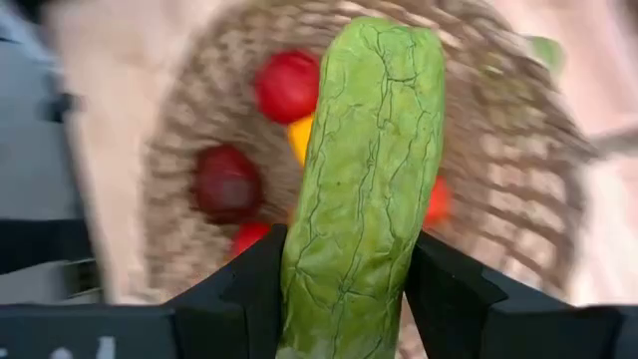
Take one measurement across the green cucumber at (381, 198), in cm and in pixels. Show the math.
Actual size ≈ 3.2 cm
Opposite edges: (303, 182), (425, 207)
Size in the image = sqrt((425 - 303)^2 + (207 - 182)^2) = 125 px
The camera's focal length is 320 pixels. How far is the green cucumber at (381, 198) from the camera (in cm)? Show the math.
Depth = focal length * actual size / size in the image = 320 * 3.2 / 125 = 8.2 cm
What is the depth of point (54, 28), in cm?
49.7
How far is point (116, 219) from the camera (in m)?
0.460
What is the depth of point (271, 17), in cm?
29.4
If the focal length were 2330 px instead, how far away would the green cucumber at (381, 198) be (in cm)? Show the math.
Depth = focal length * actual size / size in the image = 2330 * 3.2 / 125 = 59.6 cm
